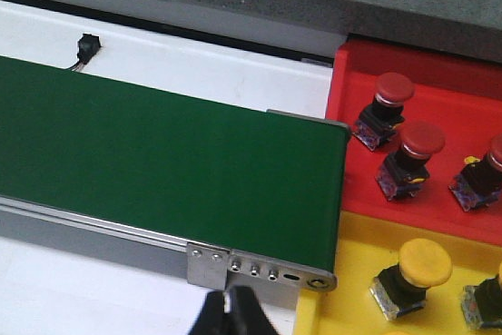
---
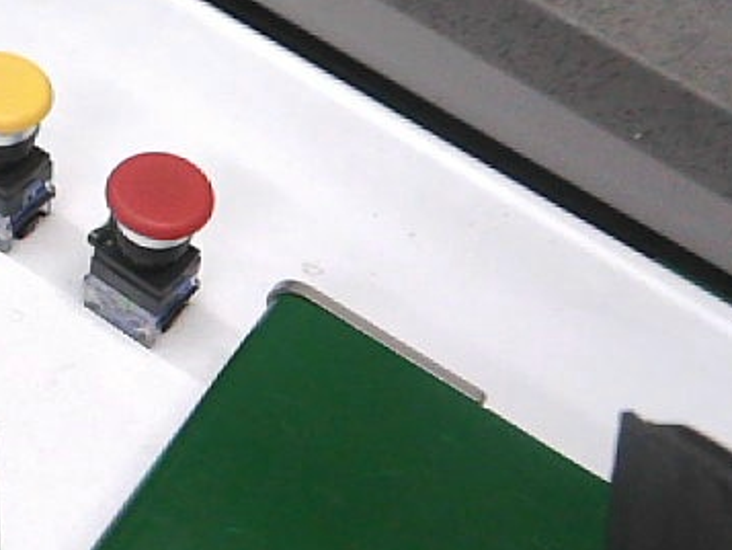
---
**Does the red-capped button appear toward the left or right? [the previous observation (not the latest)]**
right

